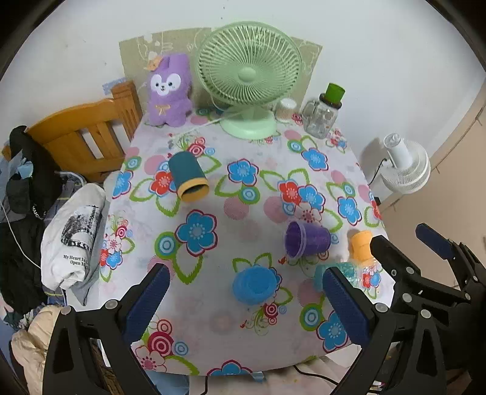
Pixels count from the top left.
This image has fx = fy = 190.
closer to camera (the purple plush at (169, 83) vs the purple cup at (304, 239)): the purple cup
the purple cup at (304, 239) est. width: 6 cm
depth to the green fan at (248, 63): 26 cm
